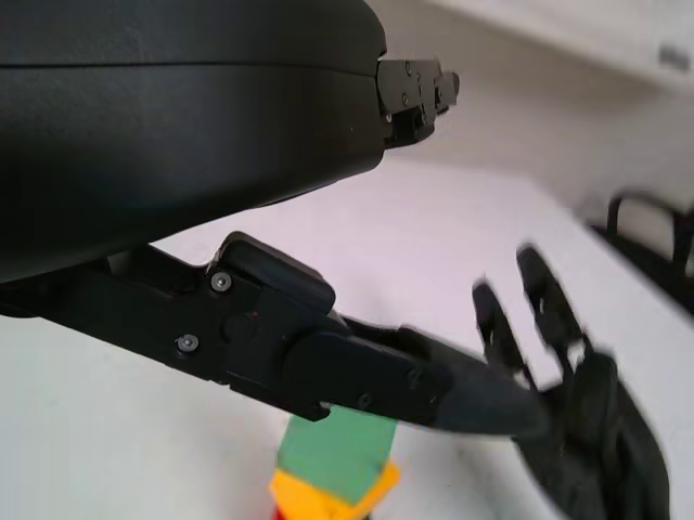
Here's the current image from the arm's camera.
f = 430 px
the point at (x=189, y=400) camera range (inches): 11.9
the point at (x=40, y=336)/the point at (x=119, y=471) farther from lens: point at (x=40, y=336)
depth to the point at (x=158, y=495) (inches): 10.2
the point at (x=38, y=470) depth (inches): 9.8
